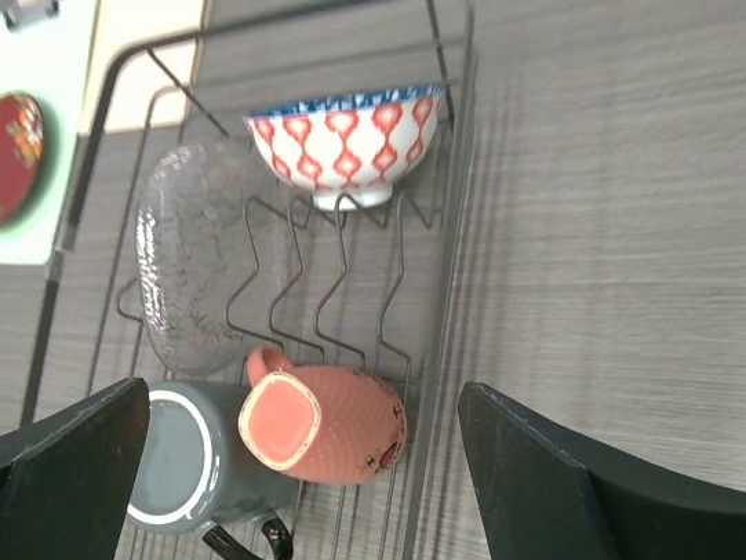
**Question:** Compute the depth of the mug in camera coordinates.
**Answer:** 28.4 centimeters.

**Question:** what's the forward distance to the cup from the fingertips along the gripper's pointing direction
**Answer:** 4.5 centimeters.

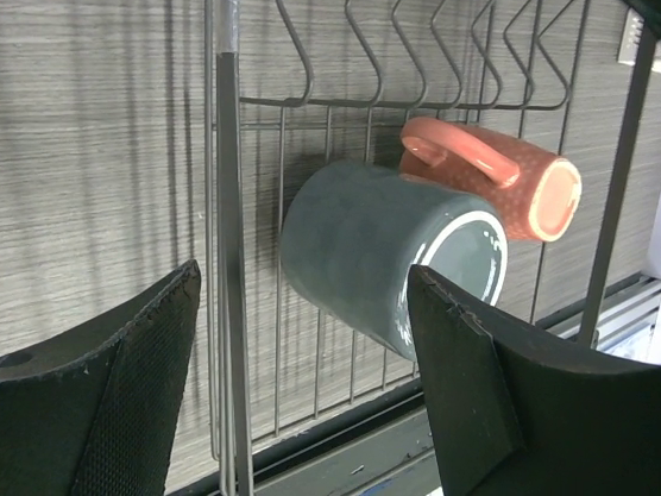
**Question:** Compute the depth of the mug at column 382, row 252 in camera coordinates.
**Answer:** 19.8 centimeters.

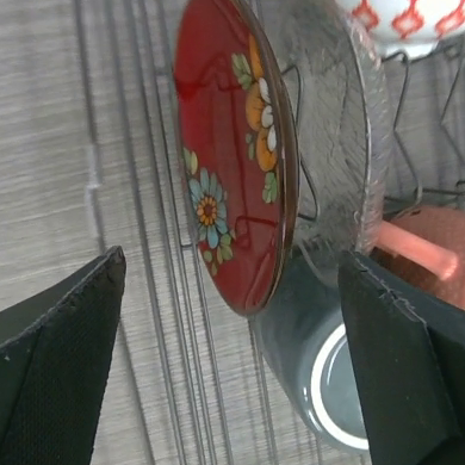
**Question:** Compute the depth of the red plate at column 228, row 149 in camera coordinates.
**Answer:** 23.7 centimeters.

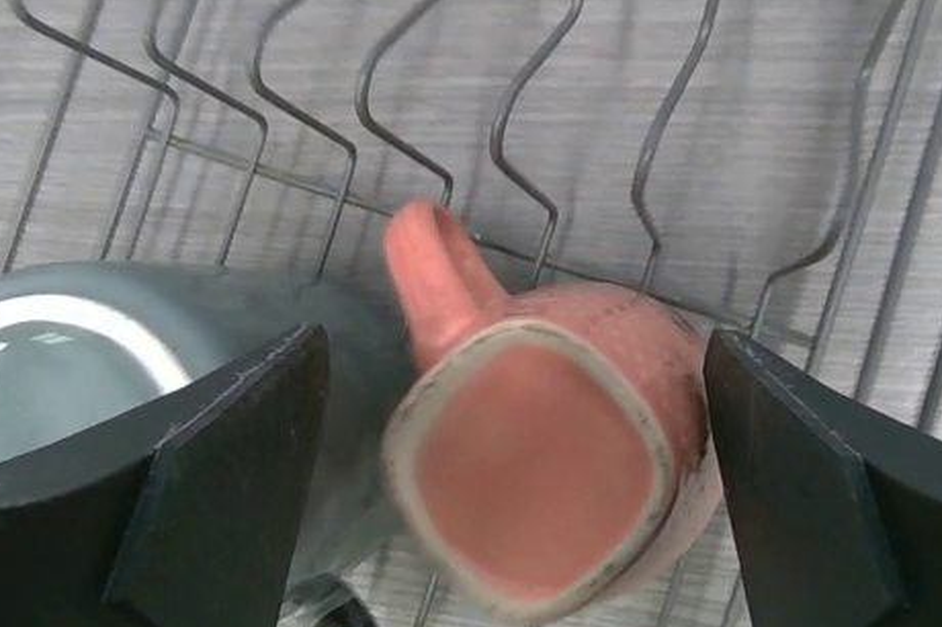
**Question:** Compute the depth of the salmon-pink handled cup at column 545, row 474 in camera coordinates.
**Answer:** 13.0 centimeters.

